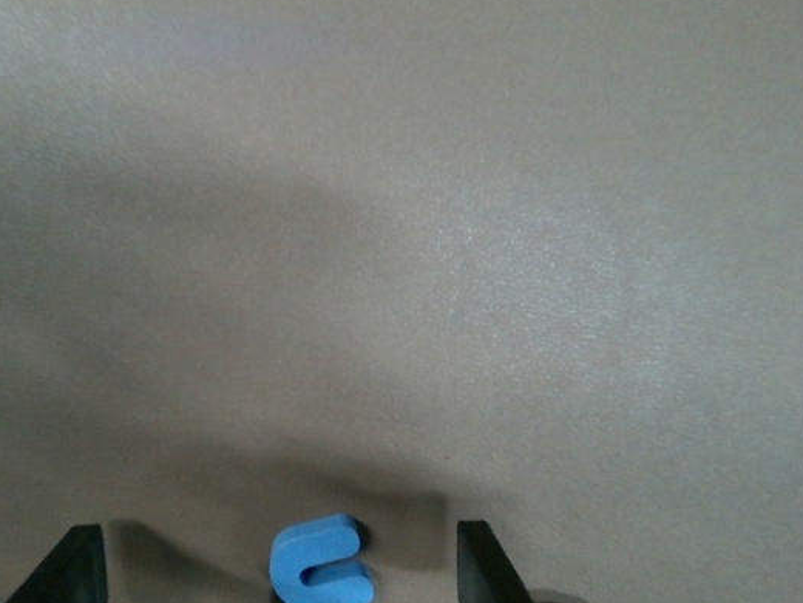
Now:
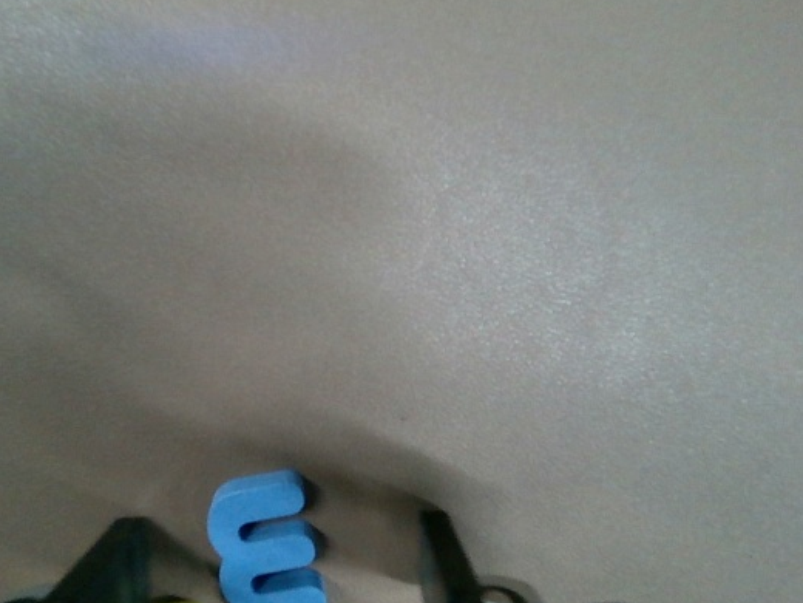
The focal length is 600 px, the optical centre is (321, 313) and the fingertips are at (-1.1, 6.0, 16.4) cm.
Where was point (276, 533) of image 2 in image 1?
[336, 576]
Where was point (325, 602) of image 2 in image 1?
out of view
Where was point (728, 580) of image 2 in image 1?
[774, 594]
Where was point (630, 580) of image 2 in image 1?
[678, 598]
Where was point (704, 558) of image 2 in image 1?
[749, 573]
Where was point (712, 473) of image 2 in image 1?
[748, 490]
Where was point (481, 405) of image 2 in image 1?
[519, 440]
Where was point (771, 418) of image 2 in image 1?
[799, 432]
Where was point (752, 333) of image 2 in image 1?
[772, 352]
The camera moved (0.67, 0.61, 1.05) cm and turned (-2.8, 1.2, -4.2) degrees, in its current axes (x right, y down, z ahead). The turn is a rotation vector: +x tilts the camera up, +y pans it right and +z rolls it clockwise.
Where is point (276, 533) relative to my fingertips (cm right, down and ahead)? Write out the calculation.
In image 1: (336, 576)
Lens distortion: small
With the camera's turn undone = (336, 576) rotated by (2.8, -1.2, 4.2) degrees = (305, 542)
Shift in x = 305 - 276 = 29 px
Pixels from centre = 305 - 321 = -16 px
Depth = (focal length × move right - pixels from centre × move ahead) / shift = (600 × 0.67 - (-16) × 1.05) / 29 = (402 - (-16.8)) / 29 = 418.8 / 29 = 14.4 cm
Right of the camera = (x - centre x) × depth / focal length = (276 - 321) × 14.4 / 600 = -1.1 cm
Down from the camera = (y - centre y) × depth / focal length = (533 - 313) × 14.4 / 600 = 5.3 cm
Offset = (right, down, depth) - fingertips = (-1.1, 5.3, 14.4) - (-1.1, 6.0, 16.4) = (0.0, -0.7, -2.0) cm
Between the fingers? yes
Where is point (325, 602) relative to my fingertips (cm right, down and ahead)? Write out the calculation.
In image 1: out of view, so can't triangulate
Depth by eye ≈ 14.5 cm
Right of the camera = (x - centre x) × depth / focal length = (325 - 321) × 14.5 / 600 = 0.1 cm
Down from the camera = (y - centre y) × depth / focal length = (602 - 313) × 14.5 / 600 = 7.0 cm
Offset = (right, down, depth) - fingertips = (0.1, 7.0, 14.5) - (-1.1, 6.0, 16.4) = (1.2, 1.0, -1.9) cm
Between the fingers? yes
